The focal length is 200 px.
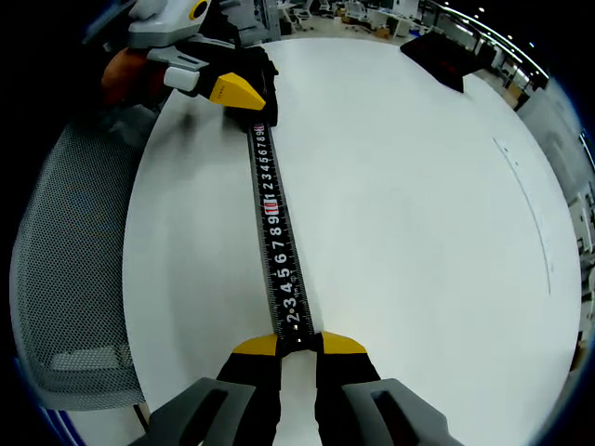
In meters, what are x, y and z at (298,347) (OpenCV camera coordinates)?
(0.000, 0.065, 0.102)

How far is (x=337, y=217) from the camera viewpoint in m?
0.152

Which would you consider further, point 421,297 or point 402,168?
point 402,168

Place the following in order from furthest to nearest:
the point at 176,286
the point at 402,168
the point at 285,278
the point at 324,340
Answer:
the point at 402,168, the point at 176,286, the point at 285,278, the point at 324,340

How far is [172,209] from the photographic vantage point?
16.3cm

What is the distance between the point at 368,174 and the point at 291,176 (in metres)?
0.070

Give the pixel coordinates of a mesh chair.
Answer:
(74, 279)

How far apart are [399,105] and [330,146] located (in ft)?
0.472

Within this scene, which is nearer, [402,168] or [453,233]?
[453,233]

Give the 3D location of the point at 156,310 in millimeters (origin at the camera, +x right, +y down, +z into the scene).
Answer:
(-127, 66, 133)

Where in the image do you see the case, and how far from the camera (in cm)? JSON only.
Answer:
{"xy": [249, 74], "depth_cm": 13.5}

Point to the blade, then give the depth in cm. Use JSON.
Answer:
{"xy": [273, 242], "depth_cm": 12.5}

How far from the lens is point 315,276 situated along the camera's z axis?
0.456 ft

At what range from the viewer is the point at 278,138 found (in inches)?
7.15

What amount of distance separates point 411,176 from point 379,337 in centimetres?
14.8

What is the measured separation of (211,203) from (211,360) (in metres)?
0.133

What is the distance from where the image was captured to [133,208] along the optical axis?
0.552 feet

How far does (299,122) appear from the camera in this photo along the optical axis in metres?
0.189

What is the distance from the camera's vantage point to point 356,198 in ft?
0.515

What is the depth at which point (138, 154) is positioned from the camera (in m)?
0.213
